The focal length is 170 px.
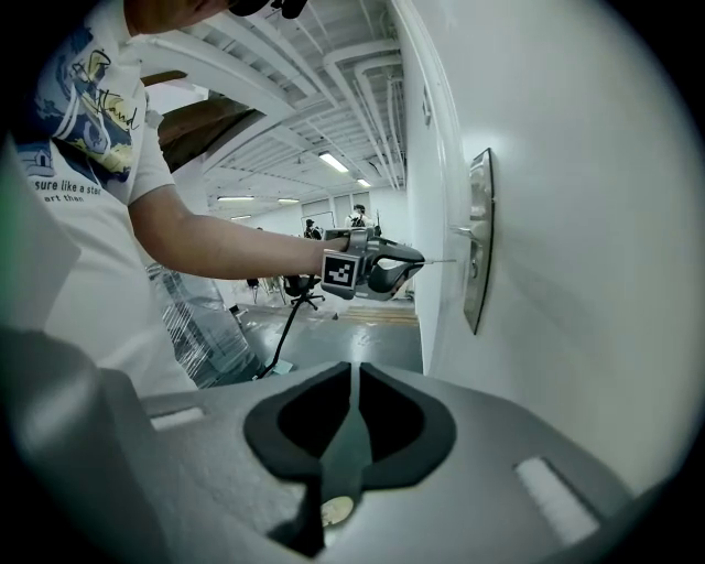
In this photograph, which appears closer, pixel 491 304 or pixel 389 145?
pixel 491 304

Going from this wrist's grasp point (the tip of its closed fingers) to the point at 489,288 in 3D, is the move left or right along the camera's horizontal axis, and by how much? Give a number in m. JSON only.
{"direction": "right", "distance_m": 0.208}

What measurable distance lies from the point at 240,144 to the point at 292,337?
228.5 cm

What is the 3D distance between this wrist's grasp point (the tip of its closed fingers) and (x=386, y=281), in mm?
147

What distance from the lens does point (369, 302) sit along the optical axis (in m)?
2.374

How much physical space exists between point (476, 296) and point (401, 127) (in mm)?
2473

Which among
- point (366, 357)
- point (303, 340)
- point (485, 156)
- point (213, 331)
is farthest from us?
point (303, 340)

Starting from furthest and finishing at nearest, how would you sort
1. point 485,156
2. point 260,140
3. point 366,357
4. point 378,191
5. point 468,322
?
point 378,191 > point 260,140 > point 366,357 > point 468,322 > point 485,156

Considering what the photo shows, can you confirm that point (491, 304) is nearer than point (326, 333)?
Yes

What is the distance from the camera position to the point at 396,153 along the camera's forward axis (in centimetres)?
238.2

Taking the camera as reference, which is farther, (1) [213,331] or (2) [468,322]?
(1) [213,331]

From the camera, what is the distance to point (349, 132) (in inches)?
81.06

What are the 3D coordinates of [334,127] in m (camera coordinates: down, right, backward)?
(-2.135, -0.253, -1.857)

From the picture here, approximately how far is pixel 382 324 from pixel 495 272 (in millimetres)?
1533

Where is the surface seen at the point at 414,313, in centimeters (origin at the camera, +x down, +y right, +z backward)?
(40.4, 72.2, -183.6)

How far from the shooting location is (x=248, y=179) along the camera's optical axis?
2864 millimetres

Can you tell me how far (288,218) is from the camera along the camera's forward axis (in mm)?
4468

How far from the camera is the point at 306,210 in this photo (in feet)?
14.385

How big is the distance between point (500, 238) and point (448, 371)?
0.374 meters

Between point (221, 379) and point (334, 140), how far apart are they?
323.5 centimetres

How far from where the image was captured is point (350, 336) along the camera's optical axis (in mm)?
1486

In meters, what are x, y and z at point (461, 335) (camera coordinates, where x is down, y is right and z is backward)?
(0.127, 0.242, -0.322)

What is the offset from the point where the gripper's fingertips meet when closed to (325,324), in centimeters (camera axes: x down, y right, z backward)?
(43.8, -28.0, -162.4)

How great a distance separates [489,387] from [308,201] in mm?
4952

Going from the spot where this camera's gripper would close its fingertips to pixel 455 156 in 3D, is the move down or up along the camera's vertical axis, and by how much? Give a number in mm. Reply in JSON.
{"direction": "up", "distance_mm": 307}

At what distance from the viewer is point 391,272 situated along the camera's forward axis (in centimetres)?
23.5

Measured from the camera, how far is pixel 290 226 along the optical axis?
175.98 inches
